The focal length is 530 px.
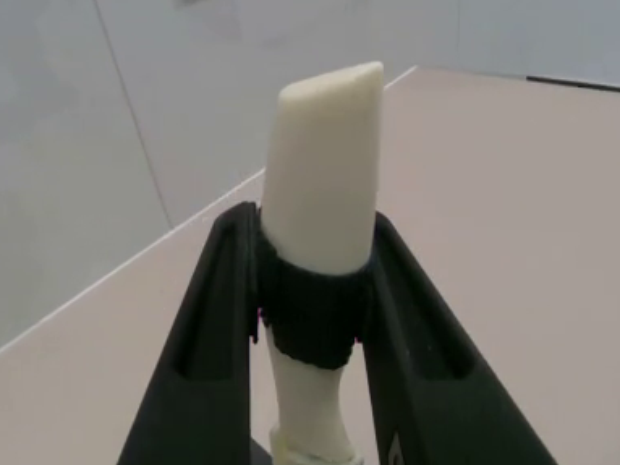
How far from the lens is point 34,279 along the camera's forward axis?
57.2 centimetres

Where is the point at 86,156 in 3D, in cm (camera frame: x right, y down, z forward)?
(-24.5, -8.3, 56.2)

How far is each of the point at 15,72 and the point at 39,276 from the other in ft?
0.75

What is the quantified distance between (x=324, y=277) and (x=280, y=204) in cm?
1.6

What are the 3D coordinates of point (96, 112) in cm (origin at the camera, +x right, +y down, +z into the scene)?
(-22.7, -12.7, 54.8)

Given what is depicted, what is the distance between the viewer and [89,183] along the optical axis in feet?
1.90

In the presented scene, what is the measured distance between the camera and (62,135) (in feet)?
1.74

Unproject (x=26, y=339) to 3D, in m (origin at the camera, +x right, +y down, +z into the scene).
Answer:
(-0.323, 0.121, 0.569)

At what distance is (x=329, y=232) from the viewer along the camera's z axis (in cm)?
9.3

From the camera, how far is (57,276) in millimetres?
595

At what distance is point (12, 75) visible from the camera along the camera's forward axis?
18.47 inches

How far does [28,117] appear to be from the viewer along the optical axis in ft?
1.63

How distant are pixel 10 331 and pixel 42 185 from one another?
0.563ft

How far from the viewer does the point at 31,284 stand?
57.1cm

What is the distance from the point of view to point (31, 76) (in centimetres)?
48.2

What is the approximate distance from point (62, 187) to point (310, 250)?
537 millimetres
